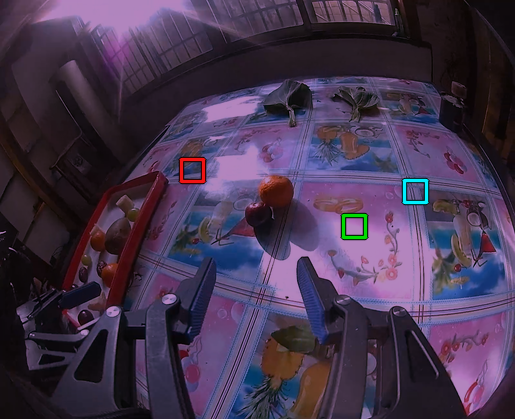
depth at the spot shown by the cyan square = 0.170 meters
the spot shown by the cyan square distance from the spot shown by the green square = 0.091 meters
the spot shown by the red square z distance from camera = 0.334 meters
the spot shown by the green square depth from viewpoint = 0.176 meters
